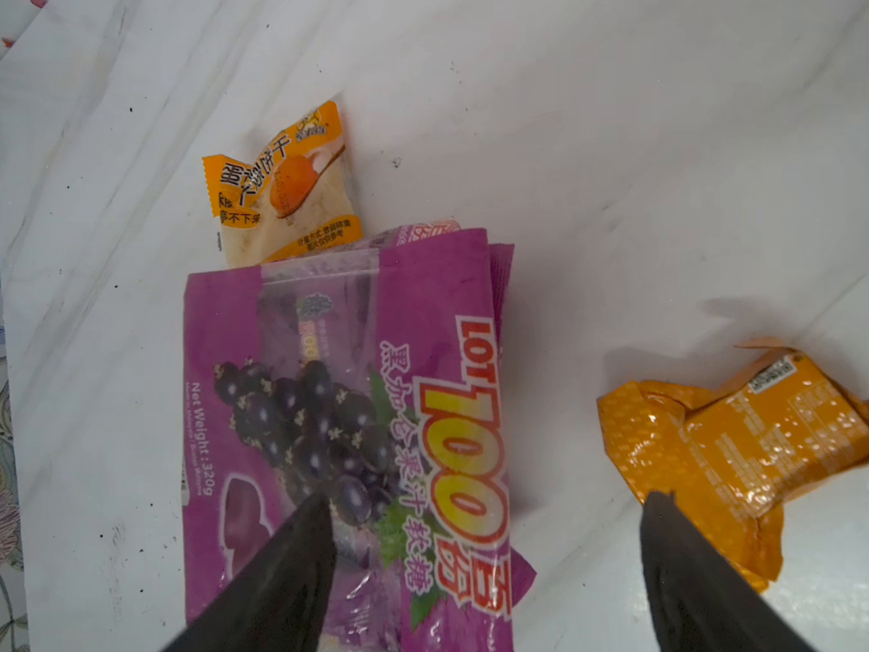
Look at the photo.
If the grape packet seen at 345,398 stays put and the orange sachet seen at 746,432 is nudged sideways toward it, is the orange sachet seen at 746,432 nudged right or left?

left

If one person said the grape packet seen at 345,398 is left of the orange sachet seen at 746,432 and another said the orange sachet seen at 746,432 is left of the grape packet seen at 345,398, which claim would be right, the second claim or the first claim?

the first claim

